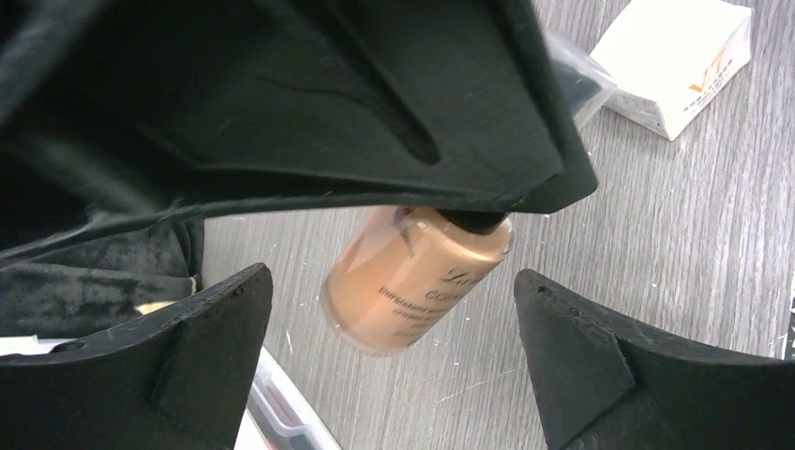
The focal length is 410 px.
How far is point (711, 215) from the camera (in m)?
0.223
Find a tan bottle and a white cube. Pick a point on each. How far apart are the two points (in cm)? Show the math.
Tan bottle: pixel (423, 252), depth ≈ 9.4 cm
White cube: pixel (671, 51), depth ≈ 20.6 cm
Offset across the image ≈ 16.6 cm
Depth offset = 20.6 - 9.4 = 11.2 cm
Total distance = √(offset across the image² + depth offset²) = √(16.6² + 11.2²) = 20.0 cm
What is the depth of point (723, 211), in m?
0.220
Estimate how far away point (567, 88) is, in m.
0.074
